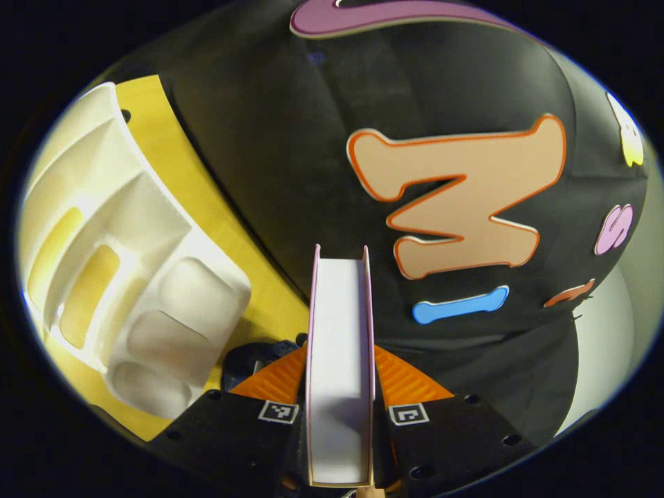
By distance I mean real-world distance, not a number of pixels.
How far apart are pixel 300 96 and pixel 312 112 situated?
2.9cm

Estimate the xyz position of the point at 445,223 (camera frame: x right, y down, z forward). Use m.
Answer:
(0.161, -0.043, 0.285)

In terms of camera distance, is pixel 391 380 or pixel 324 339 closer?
pixel 391 380

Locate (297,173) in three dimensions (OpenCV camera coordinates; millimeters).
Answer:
(-48, -117, 286)

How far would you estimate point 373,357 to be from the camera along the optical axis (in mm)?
99

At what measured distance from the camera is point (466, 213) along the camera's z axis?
0.861 feet

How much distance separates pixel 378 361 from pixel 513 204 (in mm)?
297

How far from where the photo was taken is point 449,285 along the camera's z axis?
0.410 meters

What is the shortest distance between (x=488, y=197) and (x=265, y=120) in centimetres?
31.4

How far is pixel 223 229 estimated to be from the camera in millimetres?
421

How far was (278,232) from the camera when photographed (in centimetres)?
38.7

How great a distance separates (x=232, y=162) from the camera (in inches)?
11.85

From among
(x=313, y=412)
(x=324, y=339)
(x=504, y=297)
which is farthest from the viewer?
(x=504, y=297)

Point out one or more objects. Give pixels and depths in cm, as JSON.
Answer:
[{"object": "book", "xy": [340, 366], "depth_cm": 9.9}, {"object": "yellow table", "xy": [193, 180], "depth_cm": 35.1}]

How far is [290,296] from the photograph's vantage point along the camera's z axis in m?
0.598

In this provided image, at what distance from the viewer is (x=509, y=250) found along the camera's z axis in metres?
0.301

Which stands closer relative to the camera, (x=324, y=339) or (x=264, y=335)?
(x=324, y=339)

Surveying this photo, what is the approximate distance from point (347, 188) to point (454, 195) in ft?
0.464
